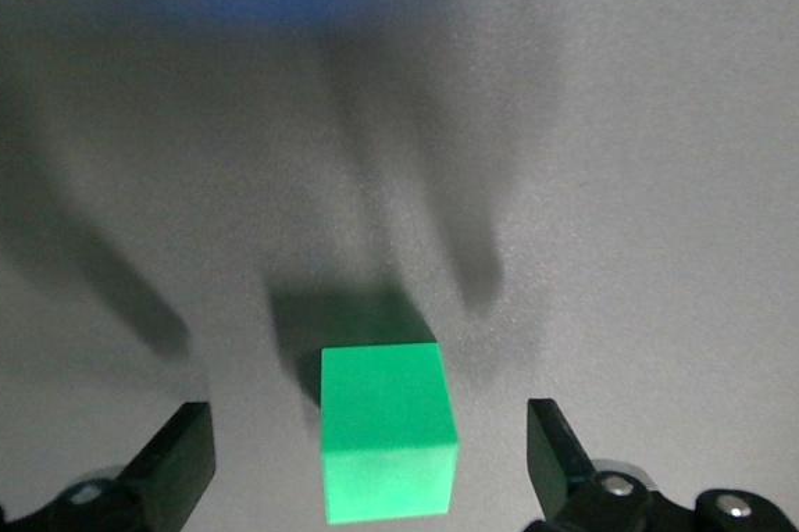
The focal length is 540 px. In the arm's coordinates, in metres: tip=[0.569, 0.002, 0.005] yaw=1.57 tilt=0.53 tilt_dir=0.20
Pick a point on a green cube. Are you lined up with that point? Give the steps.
Green cube: at (385, 432)
Spot straight below the gripper: (372, 435)
Gap right in the image ~ 0.003 m
Gap up in the image ~ 0.026 m
Image right, in the arm's axes = (cos(yaw), sin(yaw)) = (cos(1.57), sin(1.57)) = (0.001, 1.000)
Image up, in the arm's axes = (-sin(yaw), cos(yaw)) = (-1.000, 0.001)
Move = gap right * image right + gap up * image up = 0.003 * (0.001, 1.000) + 0.026 * (-1.000, 0.001) = (-0.026, 0.003) m
Goal = tip + move = (0.569, 0.002) + (-0.026, 0.003) = (0.543, 0.005) m
Distance to move = sqrt((-0.026)**2 + 0.003**2) = 0.026 m
Lined up (within 0.02 m)? 0.026 >= 0.02, so no
